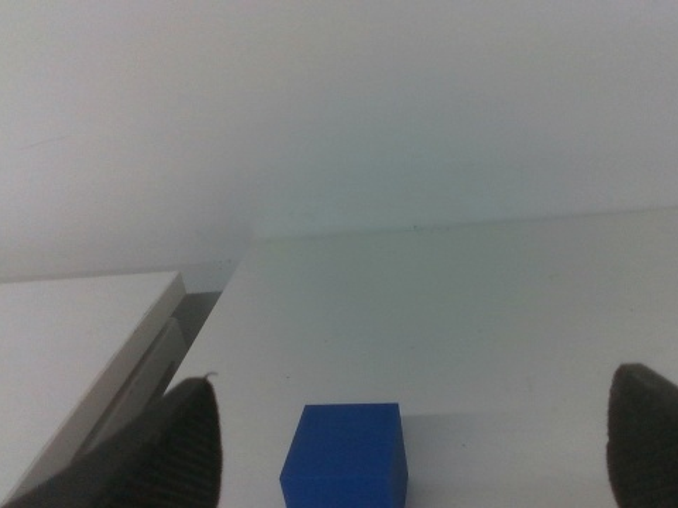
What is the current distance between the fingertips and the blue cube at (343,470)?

It measures 189 millimetres.

